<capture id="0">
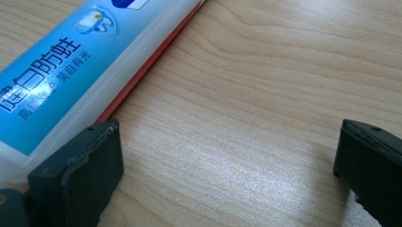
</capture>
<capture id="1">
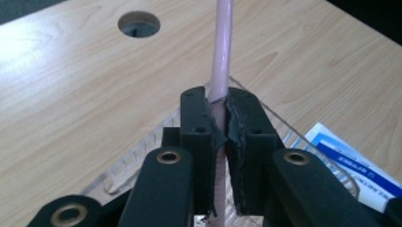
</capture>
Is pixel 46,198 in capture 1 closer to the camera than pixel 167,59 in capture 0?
no
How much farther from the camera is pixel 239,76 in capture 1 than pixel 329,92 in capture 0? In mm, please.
200 millimeters
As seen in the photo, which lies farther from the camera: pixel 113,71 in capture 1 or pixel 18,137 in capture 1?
pixel 113,71 in capture 1
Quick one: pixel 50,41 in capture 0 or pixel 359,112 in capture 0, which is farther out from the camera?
pixel 359,112 in capture 0
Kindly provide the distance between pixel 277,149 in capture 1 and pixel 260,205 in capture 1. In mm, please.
about 18 millimeters
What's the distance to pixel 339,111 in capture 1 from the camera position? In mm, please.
about 308 millimeters
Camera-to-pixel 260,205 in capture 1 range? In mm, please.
about 88 millimeters
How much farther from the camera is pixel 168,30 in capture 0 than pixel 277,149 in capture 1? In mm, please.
33 millimeters
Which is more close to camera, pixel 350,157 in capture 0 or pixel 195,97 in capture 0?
pixel 350,157 in capture 0
